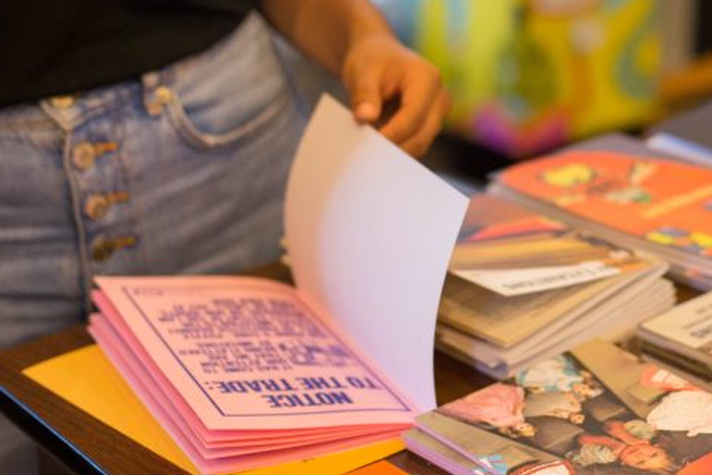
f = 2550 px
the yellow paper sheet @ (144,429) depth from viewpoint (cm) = 127.4
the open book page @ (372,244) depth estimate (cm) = 131.5
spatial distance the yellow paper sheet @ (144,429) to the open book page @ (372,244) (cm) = 14.8
